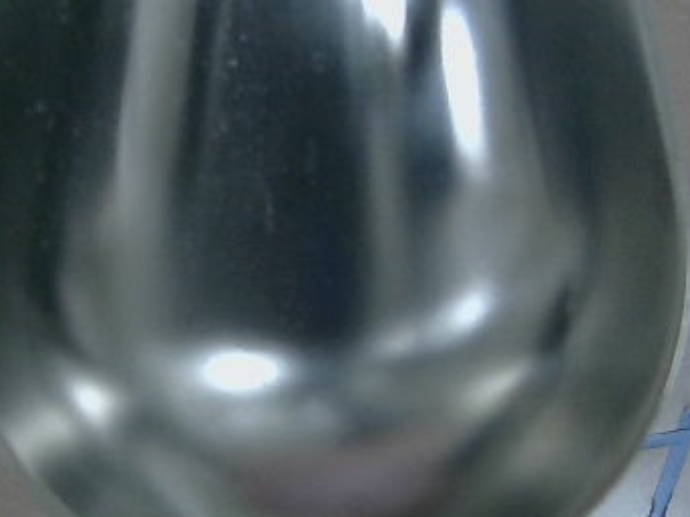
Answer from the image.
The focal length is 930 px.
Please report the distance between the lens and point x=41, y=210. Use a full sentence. Looking through the camera, point x=41, y=210 is about 14.7 cm away.
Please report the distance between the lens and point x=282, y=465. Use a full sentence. Looking through the camera, point x=282, y=465 is about 13.5 cm away.
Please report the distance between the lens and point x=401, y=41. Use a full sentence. Looking through the camera, point x=401, y=41 is about 16.7 cm away.
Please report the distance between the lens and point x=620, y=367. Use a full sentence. Looking through the camera, point x=620, y=367 is about 15.7 cm away.
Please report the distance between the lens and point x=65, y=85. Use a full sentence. Looking through the camera, point x=65, y=85 is about 15.1 cm away.
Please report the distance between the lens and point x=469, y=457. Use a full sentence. Looking through the camera, point x=469, y=457 is about 14.1 cm away.
